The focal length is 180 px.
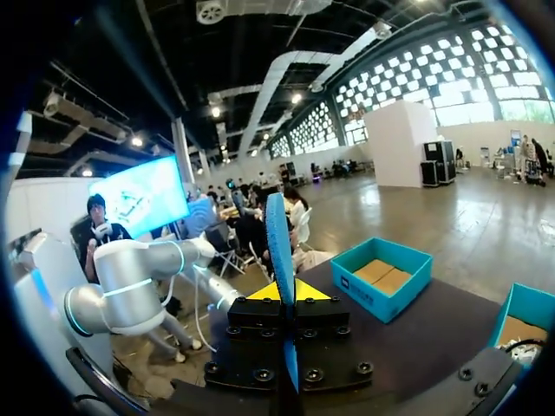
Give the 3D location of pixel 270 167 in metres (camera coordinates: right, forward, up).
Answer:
(-0.836, 7.586, 1.937)

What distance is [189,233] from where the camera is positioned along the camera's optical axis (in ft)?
9.98

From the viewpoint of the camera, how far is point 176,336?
3.986ft

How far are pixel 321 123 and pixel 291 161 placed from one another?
235.4 centimetres

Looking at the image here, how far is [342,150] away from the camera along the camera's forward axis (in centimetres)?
781.4

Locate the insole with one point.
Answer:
[279,235]

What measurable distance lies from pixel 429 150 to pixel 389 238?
3.77 meters

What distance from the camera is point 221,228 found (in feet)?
8.61

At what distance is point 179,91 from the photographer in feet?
13.31

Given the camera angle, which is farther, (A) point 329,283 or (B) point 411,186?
(B) point 411,186

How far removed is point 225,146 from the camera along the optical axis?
7.06 meters

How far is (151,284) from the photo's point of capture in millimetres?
272

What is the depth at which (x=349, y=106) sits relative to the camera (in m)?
6.51

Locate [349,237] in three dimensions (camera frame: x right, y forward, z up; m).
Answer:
(1.024, 3.022, -0.428)

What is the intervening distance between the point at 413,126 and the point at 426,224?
11.014 feet

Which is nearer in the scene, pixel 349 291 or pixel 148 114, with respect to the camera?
pixel 349 291

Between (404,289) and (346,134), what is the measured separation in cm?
799.1

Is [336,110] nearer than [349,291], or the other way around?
[349,291]
